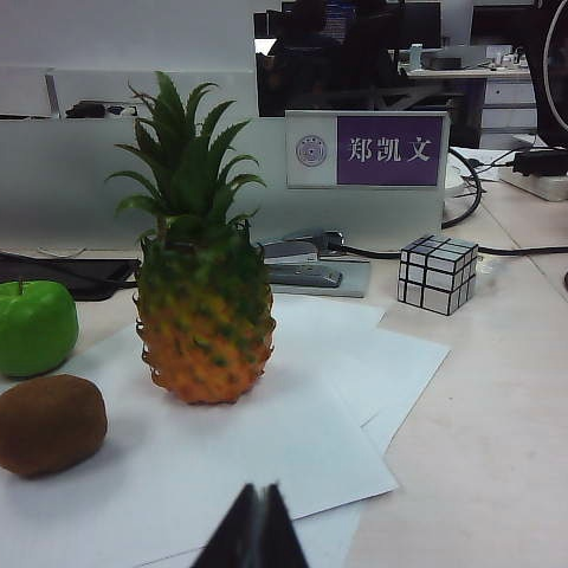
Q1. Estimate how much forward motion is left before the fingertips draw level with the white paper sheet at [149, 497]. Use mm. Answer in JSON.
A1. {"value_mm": 141}

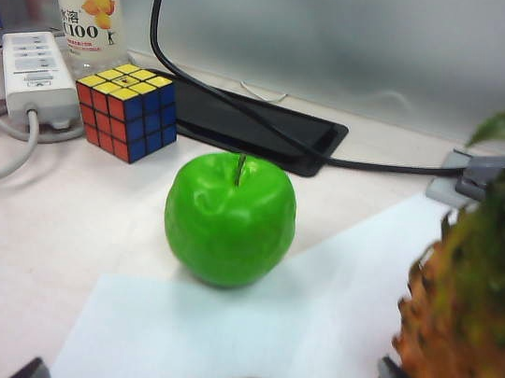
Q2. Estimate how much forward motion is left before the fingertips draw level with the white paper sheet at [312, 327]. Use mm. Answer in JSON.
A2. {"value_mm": 106}

